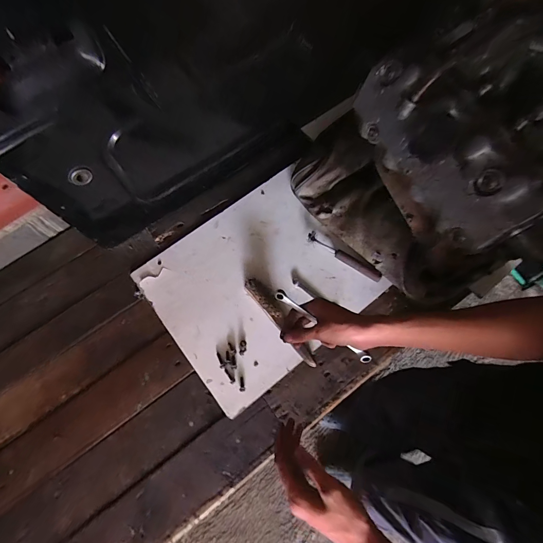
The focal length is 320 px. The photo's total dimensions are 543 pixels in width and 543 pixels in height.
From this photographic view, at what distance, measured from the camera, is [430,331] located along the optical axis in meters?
0.42

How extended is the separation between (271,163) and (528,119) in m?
0.47

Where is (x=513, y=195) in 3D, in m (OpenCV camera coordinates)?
(0.302, -0.095, 0.403)

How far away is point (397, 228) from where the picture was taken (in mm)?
657

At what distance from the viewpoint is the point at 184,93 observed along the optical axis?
72.4 centimetres

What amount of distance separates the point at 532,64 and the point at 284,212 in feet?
1.51

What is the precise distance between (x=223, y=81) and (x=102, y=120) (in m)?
0.28

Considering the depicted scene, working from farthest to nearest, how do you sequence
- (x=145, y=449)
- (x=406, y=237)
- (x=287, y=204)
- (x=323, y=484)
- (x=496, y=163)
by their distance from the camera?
(x=287, y=204) > (x=406, y=237) > (x=145, y=449) > (x=496, y=163) > (x=323, y=484)

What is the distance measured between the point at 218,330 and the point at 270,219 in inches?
10.58

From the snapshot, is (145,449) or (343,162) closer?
(145,449)

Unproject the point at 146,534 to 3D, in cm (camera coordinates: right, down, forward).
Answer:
(-21.0, 44.1, 54.3)

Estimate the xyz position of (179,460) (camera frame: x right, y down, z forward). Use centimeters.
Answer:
(-16.4, 33.8, 57.7)

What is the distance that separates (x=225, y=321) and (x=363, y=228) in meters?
0.34

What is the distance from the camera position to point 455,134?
0.43 meters

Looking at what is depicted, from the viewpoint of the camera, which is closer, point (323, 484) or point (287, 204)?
point (323, 484)

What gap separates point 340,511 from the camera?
340mm

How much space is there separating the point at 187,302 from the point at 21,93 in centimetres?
41.3

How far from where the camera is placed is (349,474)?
104.3 cm

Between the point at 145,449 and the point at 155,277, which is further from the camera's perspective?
the point at 155,277

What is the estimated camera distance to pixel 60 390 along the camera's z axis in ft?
2.06

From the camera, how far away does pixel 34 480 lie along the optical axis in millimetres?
568

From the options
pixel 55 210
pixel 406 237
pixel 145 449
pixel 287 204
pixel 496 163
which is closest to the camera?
pixel 496 163

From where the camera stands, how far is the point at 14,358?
64.2 centimetres
